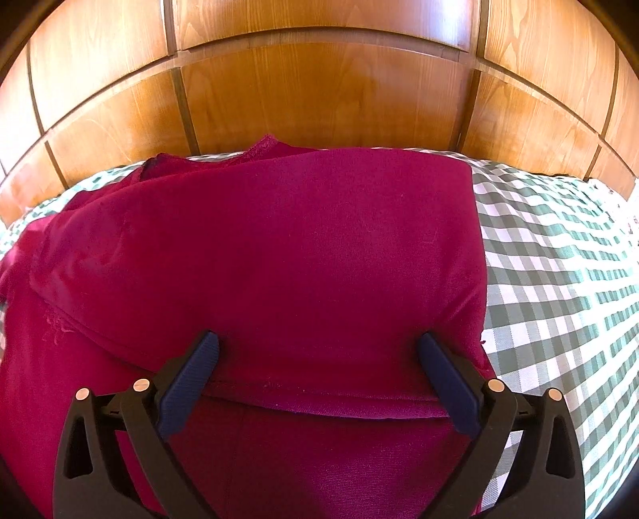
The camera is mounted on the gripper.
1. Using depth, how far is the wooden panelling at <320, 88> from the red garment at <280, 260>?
Just about 25.6 centimeters.
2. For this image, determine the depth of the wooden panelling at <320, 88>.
Estimated at 24.8 centimeters.
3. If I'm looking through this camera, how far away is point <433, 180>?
Looks like 13.5 centimeters.
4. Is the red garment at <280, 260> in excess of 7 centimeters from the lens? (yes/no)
yes
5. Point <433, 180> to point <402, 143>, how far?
Straight line: 21.0 centimeters.
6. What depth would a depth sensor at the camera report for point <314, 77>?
Somewhere near 23.7 centimeters.
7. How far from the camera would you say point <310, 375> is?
Around 9.3 centimeters.
